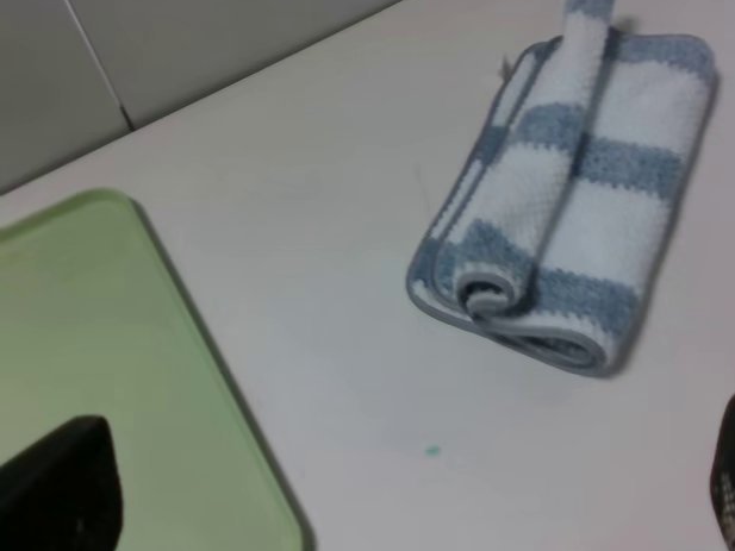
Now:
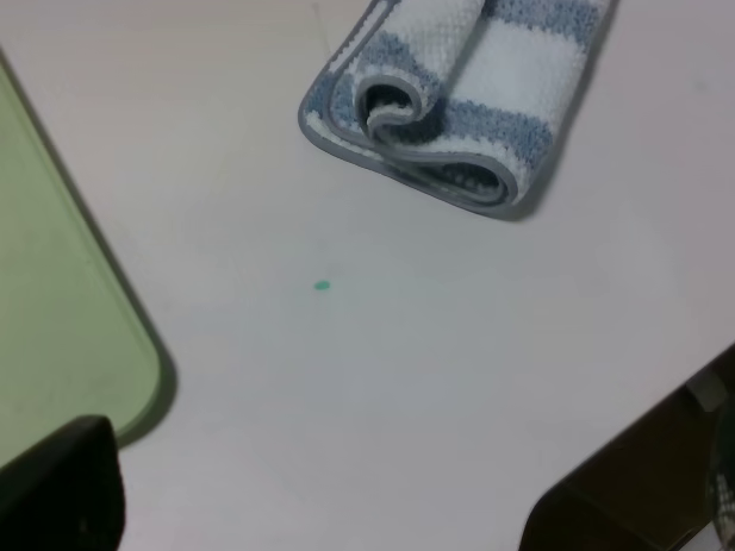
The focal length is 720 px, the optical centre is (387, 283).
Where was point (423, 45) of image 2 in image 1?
[514, 227]
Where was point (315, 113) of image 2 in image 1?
[420, 282]
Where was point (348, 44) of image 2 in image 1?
[447, 208]
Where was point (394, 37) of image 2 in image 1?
[488, 225]
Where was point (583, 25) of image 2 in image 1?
[666, 179]
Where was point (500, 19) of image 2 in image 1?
[586, 179]
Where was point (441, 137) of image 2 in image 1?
[533, 311]
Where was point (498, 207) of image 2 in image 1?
[590, 369]
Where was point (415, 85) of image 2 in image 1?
[508, 278]
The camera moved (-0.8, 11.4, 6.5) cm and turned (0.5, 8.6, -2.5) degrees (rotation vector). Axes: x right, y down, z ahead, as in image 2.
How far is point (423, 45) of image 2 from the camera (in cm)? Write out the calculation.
In image 1: (514, 227)
Lens distortion: small
Corrected for the turn = (514, 227) rotated by (-0.5, -8.6, 2.5) degrees = (407, 237)
Shift in y = 237 - 45 = 192 px
Pixels from centre = 237 - 283 = -46 px
Depth = (focal length * move down - pixels from centre * move ahead) / shift = (720 * 11.4 - (-46) * 6.5) / 192 = (8208 - (-299)) / 192 = 8507 / 192 = 44.3 cm
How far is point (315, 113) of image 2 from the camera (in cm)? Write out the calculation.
In image 1: (420, 282)
Lens distortion: small
Corrected for the turn = (420, 282) rotated by (-0.5, -8.6, 2.5) degrees = (312, 287)
Shift in y = 287 - 113 = 174 px
Pixels from centre = 287 - 283 = 4 px
Depth = (focal length * move down - pixels from centre * move ahead) / shift = (720 * 11.4 - 4 * 6.5) / 174 = (8208 - 26) / 174 = 8182 / 174 = 47.0 cm
